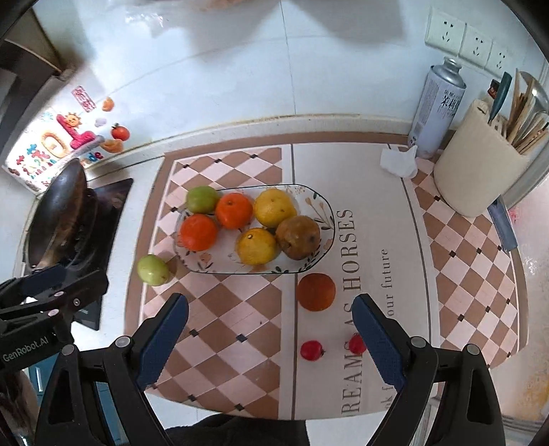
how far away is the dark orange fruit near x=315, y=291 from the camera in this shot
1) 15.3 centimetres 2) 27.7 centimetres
2
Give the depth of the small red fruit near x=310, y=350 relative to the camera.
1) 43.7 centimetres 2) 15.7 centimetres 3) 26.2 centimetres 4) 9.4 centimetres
3
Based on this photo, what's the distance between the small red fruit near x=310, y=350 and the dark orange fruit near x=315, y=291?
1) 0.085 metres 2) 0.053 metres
1
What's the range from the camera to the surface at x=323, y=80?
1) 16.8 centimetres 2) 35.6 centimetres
2
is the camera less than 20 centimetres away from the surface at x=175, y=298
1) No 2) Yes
2
